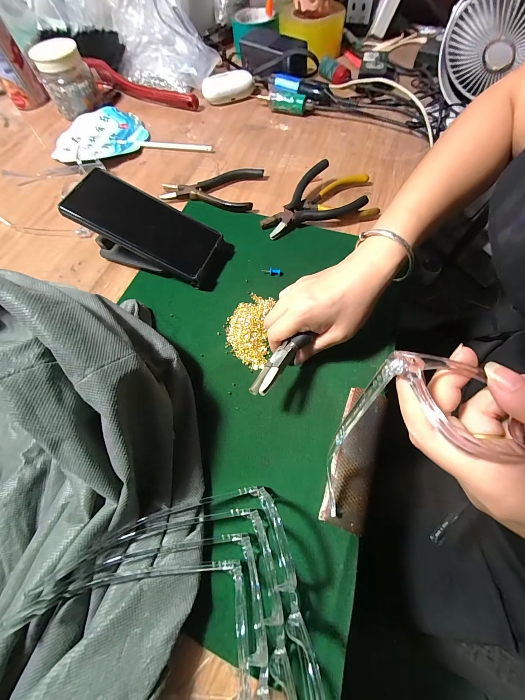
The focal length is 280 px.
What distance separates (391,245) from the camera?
0.744 feet

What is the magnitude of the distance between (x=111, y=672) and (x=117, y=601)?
3.4 centimetres

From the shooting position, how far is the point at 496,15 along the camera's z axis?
33.1cm

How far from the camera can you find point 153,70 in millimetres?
513

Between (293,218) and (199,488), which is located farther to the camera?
(293,218)

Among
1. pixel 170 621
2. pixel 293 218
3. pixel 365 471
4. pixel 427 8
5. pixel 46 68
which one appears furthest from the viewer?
pixel 427 8

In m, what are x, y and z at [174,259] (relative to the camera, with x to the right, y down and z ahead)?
(-0.101, -0.104, 0.316)

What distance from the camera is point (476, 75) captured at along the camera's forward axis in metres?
0.40

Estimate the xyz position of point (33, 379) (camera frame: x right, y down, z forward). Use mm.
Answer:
(-149, 19, 180)

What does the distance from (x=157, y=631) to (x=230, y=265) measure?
331 mm

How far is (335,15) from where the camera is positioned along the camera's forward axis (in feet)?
1.68

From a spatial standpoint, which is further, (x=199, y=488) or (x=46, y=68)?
(x=46, y=68)

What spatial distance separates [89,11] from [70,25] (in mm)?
57

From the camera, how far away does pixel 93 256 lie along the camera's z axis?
1.180 ft

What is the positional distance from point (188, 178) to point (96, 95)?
0.900 feet

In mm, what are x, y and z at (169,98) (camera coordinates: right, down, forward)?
(-167, -449, 493)

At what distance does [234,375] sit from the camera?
0.28 m

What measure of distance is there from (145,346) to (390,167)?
0.43 metres

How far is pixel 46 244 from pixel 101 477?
354mm

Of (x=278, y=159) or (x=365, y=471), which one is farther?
(x=278, y=159)

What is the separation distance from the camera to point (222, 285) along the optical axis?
0.33m

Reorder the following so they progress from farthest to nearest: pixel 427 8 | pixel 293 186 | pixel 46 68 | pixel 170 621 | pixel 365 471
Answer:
pixel 427 8, pixel 46 68, pixel 293 186, pixel 365 471, pixel 170 621

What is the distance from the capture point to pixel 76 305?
20.5 centimetres
